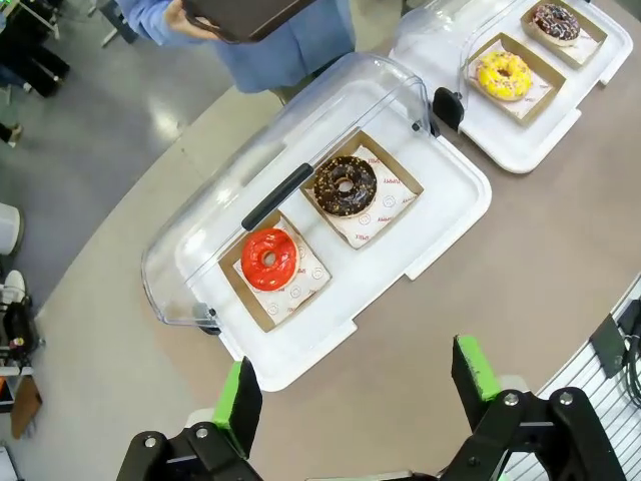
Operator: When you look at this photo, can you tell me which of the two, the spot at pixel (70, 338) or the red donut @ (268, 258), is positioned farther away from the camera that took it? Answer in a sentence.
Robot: Comparing the spot at pixel (70, 338) with the red donut @ (268, 258), the object at greater depth is the spot at pixel (70, 338).
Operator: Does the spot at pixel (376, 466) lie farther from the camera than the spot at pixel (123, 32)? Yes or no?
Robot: No
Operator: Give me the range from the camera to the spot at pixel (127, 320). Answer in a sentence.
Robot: The spot at pixel (127, 320) is at a depth of 169.7 cm.
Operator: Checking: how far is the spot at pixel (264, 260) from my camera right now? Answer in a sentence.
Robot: The spot at pixel (264, 260) has a depth from the camera of 54.5 cm.
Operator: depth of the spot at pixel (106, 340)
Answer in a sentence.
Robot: The camera is separated from the spot at pixel (106, 340) by 172.5 cm.
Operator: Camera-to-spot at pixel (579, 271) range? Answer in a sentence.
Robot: The camera depth at the spot at pixel (579, 271) is 43.6 cm.
